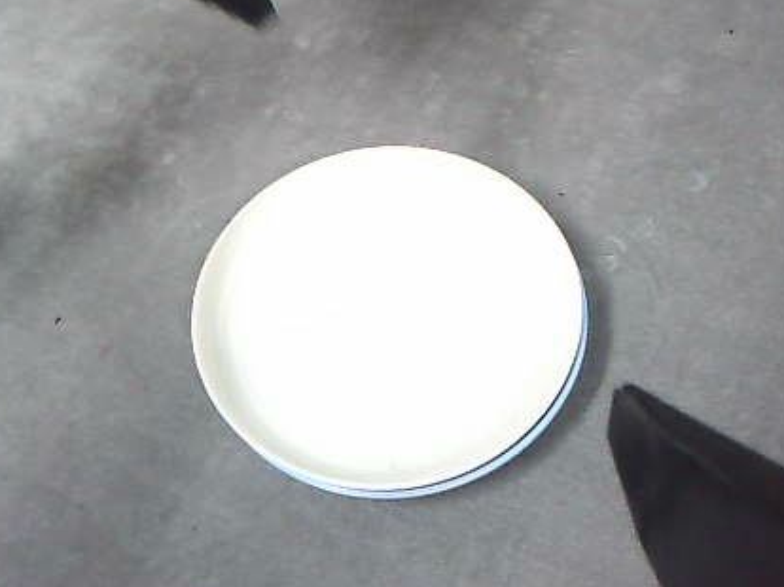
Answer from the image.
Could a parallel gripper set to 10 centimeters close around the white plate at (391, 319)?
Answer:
no
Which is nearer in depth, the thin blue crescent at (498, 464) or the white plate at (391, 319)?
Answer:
the thin blue crescent
